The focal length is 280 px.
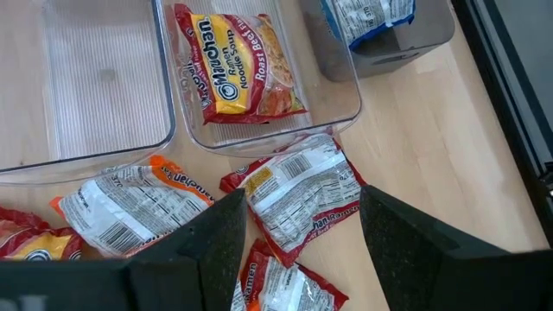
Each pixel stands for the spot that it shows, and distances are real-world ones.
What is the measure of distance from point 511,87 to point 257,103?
364 millimetres

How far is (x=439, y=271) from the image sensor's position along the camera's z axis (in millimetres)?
62

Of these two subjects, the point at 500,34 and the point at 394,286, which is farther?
the point at 500,34

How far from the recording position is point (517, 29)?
0.42m

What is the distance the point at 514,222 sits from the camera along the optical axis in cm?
37.6

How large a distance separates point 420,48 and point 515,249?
296mm

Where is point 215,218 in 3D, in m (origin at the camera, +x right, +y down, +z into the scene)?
(-0.017, 0.018, 0.079)

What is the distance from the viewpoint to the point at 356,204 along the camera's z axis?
0.33m

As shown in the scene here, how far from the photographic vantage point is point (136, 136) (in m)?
0.31

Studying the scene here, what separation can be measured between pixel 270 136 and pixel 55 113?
0.773 ft

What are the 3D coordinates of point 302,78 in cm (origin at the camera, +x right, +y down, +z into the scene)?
(3.4, -9.7, 35.8)

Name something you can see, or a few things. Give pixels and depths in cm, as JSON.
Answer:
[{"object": "red-and-silver packet", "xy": [301, 194], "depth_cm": 30.2}]

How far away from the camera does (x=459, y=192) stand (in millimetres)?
370

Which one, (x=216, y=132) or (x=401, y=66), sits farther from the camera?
(x=401, y=66)

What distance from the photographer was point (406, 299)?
0.248ft

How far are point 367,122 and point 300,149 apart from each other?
11.3 cm

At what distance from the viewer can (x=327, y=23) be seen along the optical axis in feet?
1.08
